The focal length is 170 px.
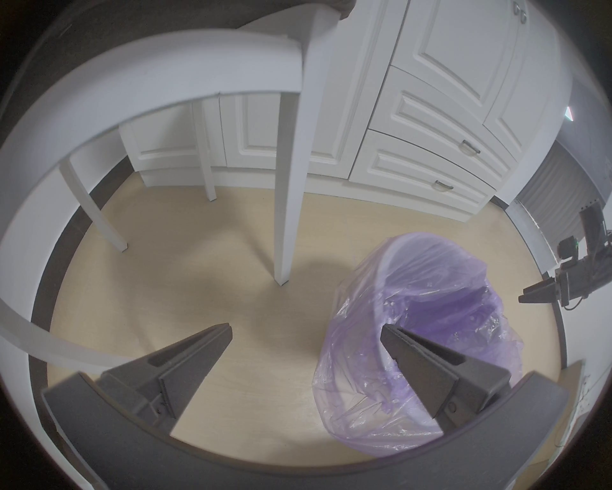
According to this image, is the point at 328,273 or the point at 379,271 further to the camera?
the point at 328,273

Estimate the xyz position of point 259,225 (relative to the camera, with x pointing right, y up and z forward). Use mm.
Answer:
(-132, 59, 467)

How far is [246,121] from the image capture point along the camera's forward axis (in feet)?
1.189

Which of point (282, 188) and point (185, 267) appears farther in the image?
point (185, 267)

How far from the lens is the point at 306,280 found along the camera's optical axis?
1.279 ft

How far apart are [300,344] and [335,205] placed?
1.464 ft

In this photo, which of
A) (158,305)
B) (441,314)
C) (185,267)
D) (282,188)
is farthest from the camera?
(185,267)

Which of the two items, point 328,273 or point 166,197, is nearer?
point 328,273

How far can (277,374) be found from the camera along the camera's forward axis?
263 millimetres

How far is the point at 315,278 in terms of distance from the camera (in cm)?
39.8

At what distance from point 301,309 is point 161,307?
32.4cm

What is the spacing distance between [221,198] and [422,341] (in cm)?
59.5

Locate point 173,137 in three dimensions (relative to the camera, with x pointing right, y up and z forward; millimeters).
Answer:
(-401, 328, 360)

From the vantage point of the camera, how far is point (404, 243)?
17.4 cm

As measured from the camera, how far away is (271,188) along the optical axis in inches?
22.19

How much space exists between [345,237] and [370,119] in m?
0.347

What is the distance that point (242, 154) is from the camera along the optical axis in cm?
44.0

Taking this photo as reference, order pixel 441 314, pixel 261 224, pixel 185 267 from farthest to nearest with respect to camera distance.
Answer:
pixel 261 224 > pixel 185 267 > pixel 441 314

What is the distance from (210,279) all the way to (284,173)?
0.318 m

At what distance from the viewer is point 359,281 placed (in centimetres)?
16.0

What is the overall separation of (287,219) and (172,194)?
0.566 m

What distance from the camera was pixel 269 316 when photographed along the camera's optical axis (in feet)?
1.074

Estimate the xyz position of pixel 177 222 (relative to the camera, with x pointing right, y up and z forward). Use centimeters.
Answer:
(-39.3, 6.9, 42.4)
